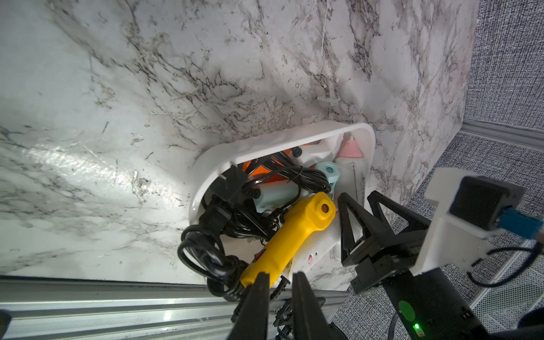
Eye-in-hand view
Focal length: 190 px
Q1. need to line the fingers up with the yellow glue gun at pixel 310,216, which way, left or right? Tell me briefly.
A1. The yellow glue gun at pixel 310,216? right.

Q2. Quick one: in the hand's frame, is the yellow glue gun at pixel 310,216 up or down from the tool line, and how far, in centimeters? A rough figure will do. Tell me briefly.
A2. It's 2 cm down in the gripper's frame.

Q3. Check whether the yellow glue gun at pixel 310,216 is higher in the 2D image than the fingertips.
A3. Yes.

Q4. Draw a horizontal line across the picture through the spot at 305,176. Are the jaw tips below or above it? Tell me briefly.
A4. In the picture, the jaw tips are below the spot at 305,176.

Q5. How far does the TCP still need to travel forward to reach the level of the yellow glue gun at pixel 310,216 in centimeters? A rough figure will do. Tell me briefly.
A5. 7 cm ahead.

